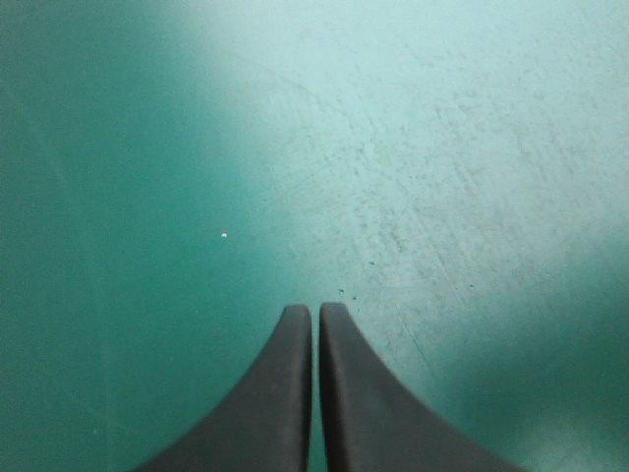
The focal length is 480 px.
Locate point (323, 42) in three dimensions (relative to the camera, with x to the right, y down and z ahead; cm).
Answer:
(1.2, -15.2, 44.0)

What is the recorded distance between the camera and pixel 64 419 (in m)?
0.334

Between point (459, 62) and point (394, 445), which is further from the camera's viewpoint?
point (459, 62)

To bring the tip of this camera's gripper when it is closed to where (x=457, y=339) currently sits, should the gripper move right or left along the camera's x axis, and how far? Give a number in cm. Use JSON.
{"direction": "right", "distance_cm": 9.7}

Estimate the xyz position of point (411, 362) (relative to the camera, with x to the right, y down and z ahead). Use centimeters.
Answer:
(6.7, 10.0, 32.5)

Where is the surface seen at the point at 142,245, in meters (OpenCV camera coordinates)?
(-0.131, 0.026, 0.380)

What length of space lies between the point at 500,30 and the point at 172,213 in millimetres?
317

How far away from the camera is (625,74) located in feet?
1.283

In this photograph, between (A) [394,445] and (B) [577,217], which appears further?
(B) [577,217]

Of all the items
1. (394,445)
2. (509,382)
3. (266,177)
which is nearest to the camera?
(394,445)

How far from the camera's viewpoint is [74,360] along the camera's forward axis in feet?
1.147

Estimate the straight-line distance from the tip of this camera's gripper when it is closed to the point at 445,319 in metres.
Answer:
0.236

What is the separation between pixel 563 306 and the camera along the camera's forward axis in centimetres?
32.8

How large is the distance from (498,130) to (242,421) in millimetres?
365

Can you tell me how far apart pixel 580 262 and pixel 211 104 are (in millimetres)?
314

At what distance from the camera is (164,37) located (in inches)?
18.17

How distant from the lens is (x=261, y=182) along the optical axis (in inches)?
15.39

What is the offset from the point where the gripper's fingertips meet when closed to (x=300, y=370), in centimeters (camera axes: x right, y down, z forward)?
(-0.3, -0.4, -3.4)

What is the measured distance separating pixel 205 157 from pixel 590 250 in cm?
29.7

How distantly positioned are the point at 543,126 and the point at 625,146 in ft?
0.193

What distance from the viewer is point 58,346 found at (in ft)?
1.164

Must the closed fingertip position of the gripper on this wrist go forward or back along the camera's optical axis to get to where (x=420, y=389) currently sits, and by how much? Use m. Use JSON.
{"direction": "forward", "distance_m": 0.197}

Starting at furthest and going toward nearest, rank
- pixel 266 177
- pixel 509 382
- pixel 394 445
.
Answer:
pixel 266 177
pixel 509 382
pixel 394 445

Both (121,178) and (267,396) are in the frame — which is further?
(121,178)

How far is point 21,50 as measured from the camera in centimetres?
47.3

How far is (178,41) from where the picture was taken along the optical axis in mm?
458

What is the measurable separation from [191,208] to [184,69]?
0.141 m
